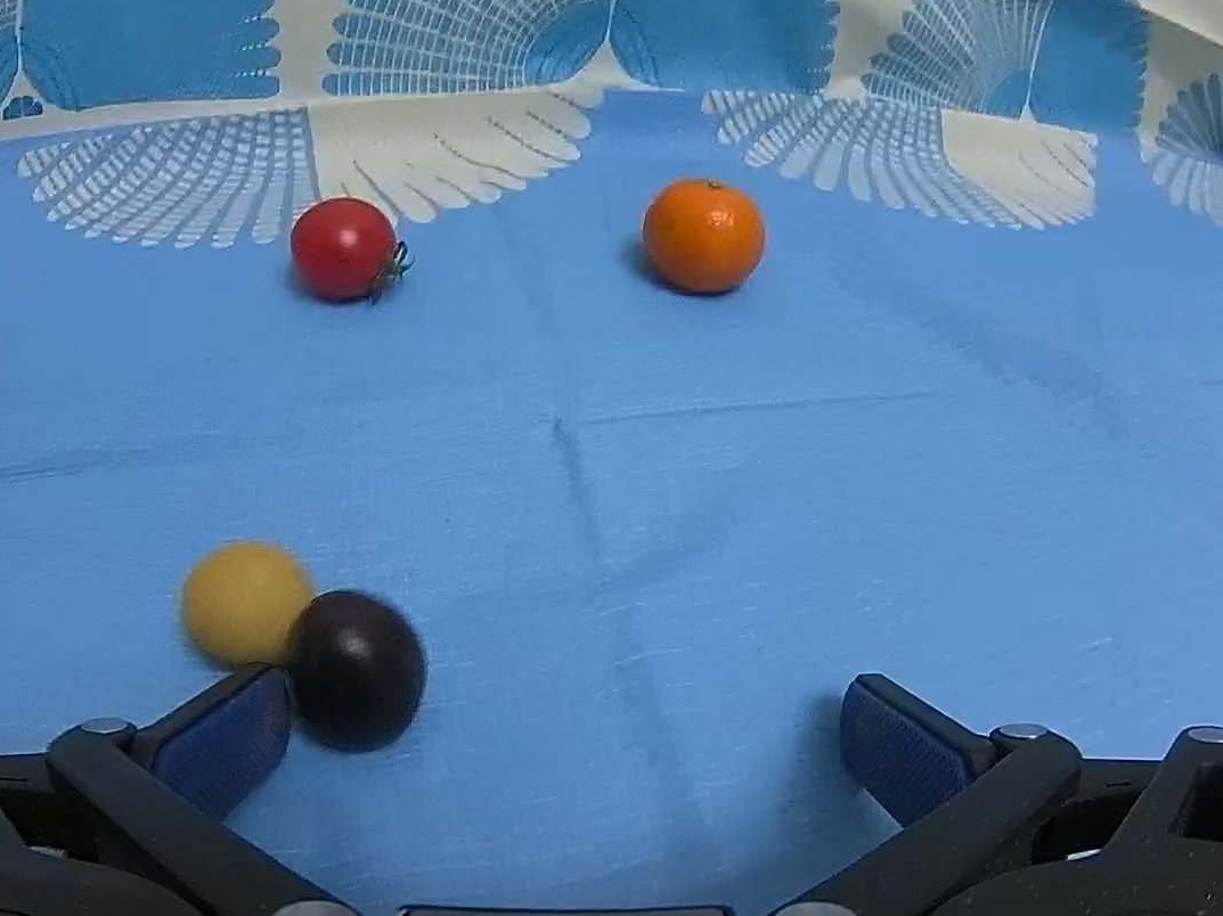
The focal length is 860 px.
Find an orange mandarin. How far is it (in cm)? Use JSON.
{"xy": [704, 235], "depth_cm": 25.1}
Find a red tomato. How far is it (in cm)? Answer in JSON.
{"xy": [343, 250], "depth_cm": 23.6}
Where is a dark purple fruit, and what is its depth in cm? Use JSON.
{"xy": [357, 668], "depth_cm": 13.7}
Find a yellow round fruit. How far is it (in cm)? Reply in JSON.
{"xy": [246, 603], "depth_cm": 14.6}
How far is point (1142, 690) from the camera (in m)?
0.153
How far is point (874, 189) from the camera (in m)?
0.338
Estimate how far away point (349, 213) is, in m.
0.238
